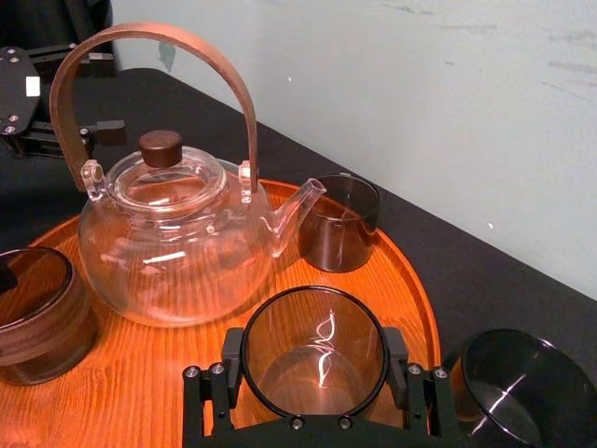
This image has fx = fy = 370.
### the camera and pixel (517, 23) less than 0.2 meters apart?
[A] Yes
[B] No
[B]

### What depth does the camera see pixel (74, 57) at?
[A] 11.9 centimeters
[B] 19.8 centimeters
[B]

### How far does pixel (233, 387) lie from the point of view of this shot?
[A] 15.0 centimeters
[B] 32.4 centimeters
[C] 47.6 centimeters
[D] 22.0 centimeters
[A]

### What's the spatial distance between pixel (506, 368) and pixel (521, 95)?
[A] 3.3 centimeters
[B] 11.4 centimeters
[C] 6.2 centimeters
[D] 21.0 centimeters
[D]

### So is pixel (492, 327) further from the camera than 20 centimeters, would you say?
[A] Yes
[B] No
[A]

